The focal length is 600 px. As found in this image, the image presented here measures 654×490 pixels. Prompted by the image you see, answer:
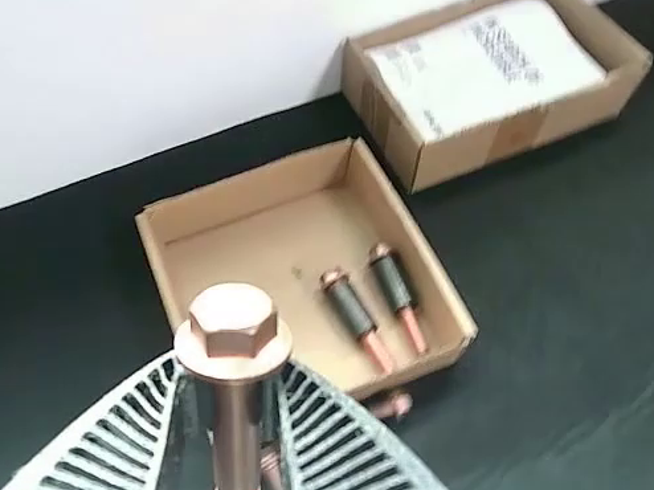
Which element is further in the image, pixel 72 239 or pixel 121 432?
pixel 72 239

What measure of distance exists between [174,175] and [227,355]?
0.291 metres

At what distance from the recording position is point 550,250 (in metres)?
0.393

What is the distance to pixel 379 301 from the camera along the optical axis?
1.136ft

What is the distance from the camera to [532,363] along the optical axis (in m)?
0.354

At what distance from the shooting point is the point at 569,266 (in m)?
0.389

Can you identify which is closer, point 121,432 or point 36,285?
point 121,432

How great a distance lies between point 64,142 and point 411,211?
0.226 meters

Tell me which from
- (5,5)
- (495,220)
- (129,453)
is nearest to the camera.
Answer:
(129,453)

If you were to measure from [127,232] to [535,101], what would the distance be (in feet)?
0.874

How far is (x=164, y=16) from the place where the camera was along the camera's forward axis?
1.117ft

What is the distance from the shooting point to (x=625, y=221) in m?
0.410

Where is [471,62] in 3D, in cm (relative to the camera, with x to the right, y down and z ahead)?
(9.4, -11.8, 40.5)

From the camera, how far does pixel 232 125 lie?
426mm

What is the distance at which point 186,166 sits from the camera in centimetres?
39.0

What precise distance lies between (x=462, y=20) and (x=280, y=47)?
0.127m

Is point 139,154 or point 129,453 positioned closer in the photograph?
point 129,453

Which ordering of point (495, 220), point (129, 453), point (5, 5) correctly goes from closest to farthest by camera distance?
point (129, 453) → point (5, 5) → point (495, 220)

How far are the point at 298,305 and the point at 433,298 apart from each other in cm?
7.5

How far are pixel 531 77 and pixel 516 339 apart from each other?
0.171 meters

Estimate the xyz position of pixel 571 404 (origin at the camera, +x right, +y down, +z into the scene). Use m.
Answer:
(0.135, 0.089, 0.345)

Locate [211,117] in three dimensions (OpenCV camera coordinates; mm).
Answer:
(-80, -89, 414)

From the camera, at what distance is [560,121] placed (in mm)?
422
